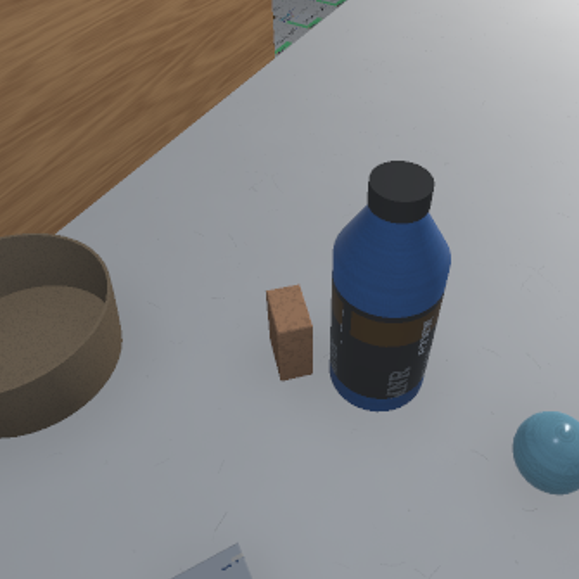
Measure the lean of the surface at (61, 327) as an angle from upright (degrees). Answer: 90°
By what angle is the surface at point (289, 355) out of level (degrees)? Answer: 90°
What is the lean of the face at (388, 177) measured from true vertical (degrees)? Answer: 90°
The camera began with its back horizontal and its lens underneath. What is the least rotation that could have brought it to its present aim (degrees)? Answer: 41°
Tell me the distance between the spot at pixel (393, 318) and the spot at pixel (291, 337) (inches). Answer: 3 inches
